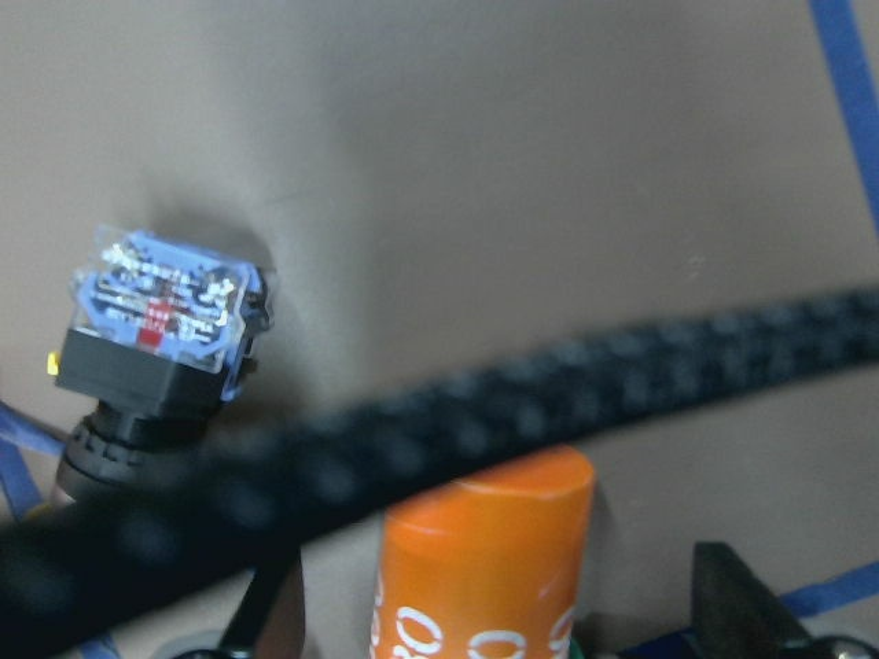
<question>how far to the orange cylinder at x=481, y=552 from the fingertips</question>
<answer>The distance from the fingertips to the orange cylinder at x=481, y=552 is 36mm.</answer>
